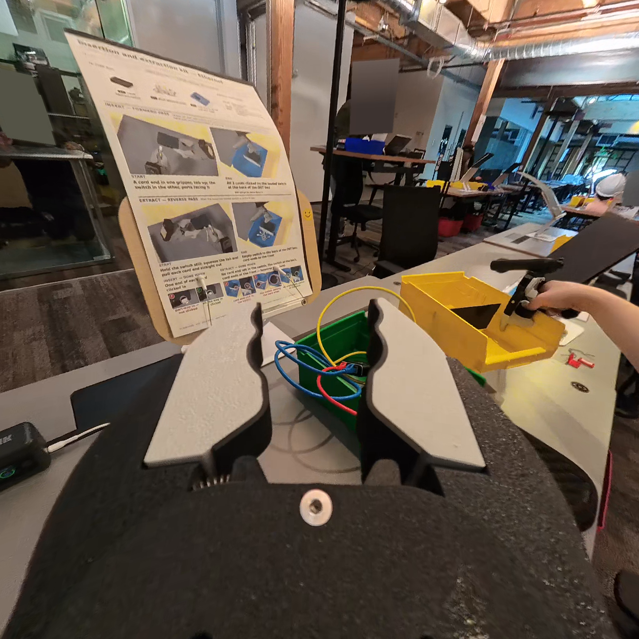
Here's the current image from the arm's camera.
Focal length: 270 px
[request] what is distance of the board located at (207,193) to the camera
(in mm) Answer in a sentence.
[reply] That's 423 millimetres.
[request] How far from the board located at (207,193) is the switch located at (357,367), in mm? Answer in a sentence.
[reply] It comes to 378 millimetres.
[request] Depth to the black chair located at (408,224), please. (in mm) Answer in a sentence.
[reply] I'd say 1605 millimetres.
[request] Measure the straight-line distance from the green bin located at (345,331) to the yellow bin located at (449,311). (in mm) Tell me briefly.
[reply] Straight line: 222 millimetres.
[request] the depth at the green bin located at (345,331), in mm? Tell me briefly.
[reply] Around 610 millimetres.
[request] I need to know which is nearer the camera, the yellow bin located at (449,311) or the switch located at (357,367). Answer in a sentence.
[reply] The switch is the nearer one.
